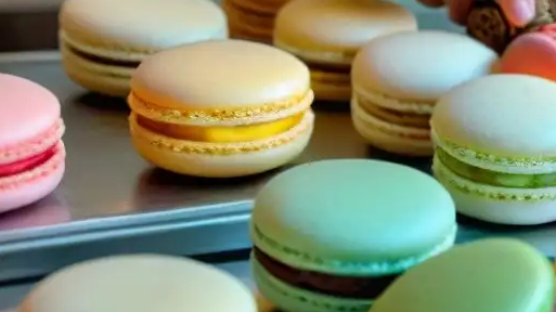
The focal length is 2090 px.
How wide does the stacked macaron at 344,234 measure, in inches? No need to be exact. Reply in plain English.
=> Around 2 in, I'd say.
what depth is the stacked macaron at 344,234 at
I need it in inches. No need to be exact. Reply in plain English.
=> Somewhere near 19 in.
